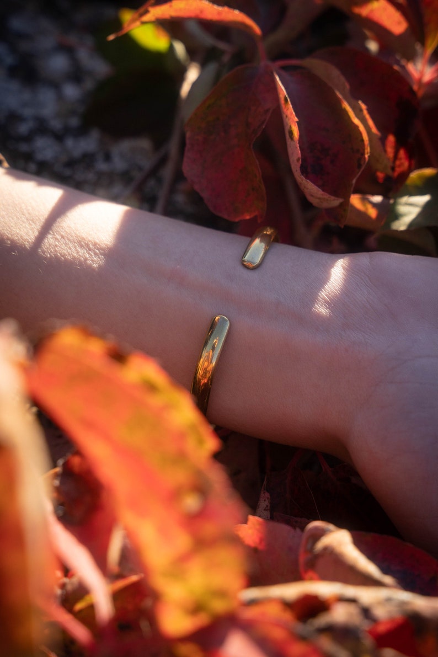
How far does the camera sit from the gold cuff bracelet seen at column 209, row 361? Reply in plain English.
The depth is 20.0 cm.
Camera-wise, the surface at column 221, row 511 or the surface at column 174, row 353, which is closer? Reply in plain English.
The surface at column 221, row 511, I think.
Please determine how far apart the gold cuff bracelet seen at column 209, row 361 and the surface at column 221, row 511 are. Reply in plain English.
Looks like 9.9 cm.
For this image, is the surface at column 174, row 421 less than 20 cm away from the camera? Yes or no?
yes
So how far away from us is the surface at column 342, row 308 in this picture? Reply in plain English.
It's roughly 20.6 cm from the lens.
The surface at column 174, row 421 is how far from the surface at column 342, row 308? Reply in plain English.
Just about 11.3 cm.
